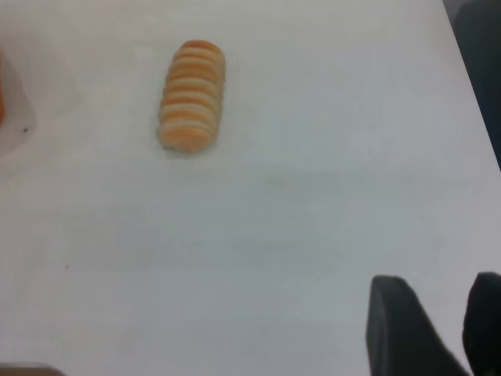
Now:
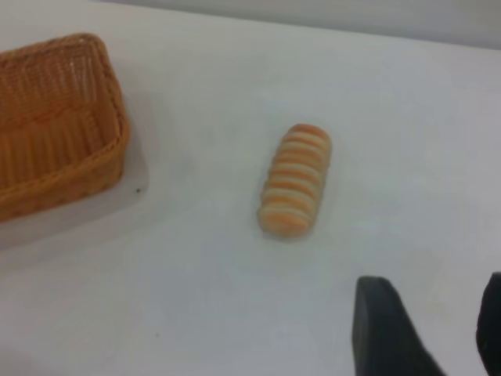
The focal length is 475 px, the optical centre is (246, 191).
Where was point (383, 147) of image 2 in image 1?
[276, 58]
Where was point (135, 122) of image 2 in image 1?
[11, 62]
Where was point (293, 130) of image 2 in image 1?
[183, 47]
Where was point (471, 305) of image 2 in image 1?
[373, 188]
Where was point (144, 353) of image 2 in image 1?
[55, 287]
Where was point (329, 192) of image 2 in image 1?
[229, 106]
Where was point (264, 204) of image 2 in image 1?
[162, 122]
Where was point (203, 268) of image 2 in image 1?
[108, 196]
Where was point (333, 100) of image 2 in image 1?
[221, 19]
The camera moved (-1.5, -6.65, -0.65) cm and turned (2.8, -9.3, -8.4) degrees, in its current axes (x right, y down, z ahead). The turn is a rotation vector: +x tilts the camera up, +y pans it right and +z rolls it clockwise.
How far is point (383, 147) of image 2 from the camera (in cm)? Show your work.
In image 1: (276, 58)
Lens distortion: small
Corrected for the turn = (276, 58) rotated by (-2.8, 9.3, 8.4) degrees = (372, 91)
Disparity in y = 91 - 147 = -56 px
Pixels from centre = 91 - 191 = -100 px
Depth = (focal length * move down - pixels from centre * move ahead) / disparity = (475 * (-6.65) - (-100) * (-0.65)) / (-56) = (-3158.75 - 65) / (-56) = -3223.75 / (-56) = 57.6 cm
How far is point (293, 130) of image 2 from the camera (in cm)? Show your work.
In image 1: (183, 47)
Lens distortion: small
Corrected for the turn = (183, 47) rotated by (-2.8, 9.3, 8.4) degrees = (280, 71)
Disparity in y = 71 - 130 = -59 px
Pixels from centre = 71 - 191 = -120 px
Depth = (focal length * move down - pixels from centre * move ahead) / disparity = (475 * (-6.65) - (-120) * (-0.65)) / (-59) = (-3158.75 - 78) / (-59) = -3236.75 / (-59) = 54.9 cm
